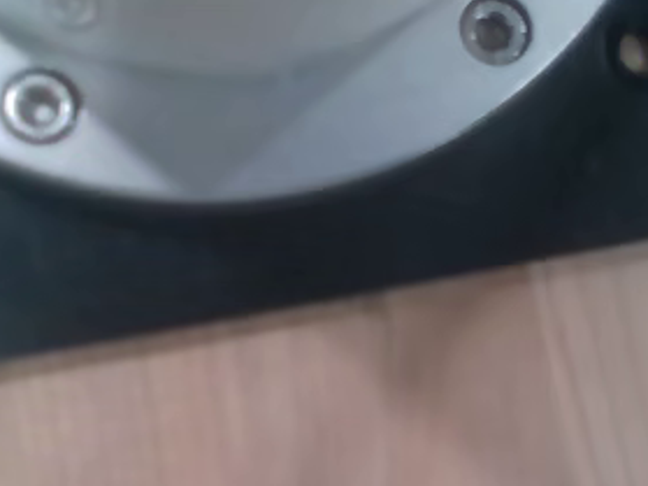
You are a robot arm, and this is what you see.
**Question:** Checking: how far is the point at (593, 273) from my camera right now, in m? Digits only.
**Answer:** 0.185

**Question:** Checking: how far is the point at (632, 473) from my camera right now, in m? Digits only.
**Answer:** 0.182

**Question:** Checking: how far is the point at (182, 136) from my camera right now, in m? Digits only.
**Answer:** 0.154

